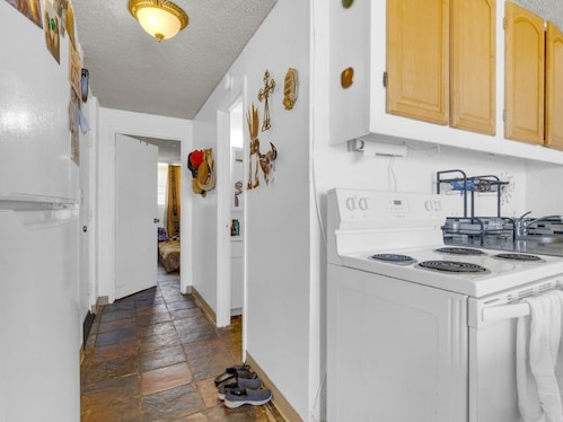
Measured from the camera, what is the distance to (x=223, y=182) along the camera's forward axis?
9.39 ft

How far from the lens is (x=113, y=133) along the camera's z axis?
12.5 feet

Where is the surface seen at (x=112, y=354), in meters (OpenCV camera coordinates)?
(-1.26, 1.08, 2.43)

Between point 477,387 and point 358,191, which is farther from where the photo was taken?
point 358,191

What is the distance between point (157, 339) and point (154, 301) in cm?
116

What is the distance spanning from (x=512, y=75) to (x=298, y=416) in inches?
84.6

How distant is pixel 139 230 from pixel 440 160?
12.0ft

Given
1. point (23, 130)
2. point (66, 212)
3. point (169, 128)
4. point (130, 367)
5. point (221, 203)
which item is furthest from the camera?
point (169, 128)

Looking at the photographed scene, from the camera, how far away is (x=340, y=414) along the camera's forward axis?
123cm

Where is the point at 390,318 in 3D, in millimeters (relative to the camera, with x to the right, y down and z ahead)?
(364, 355, 989)

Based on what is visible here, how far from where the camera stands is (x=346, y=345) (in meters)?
1.20

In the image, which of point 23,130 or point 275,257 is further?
point 275,257

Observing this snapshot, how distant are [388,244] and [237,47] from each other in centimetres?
182

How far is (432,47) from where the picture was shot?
4.34 ft

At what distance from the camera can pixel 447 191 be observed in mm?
1878

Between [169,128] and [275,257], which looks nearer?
[275,257]

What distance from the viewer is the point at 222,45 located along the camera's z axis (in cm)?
227

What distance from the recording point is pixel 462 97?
1.42m

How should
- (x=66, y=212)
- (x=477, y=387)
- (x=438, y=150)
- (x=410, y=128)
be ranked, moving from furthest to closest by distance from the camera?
1. (x=438, y=150)
2. (x=410, y=128)
3. (x=66, y=212)
4. (x=477, y=387)

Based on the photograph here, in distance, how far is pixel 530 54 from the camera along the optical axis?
5.68ft

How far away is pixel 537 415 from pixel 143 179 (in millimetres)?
4285

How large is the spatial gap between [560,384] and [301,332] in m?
0.98

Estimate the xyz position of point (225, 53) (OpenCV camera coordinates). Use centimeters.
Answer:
(-41, -119, 239)
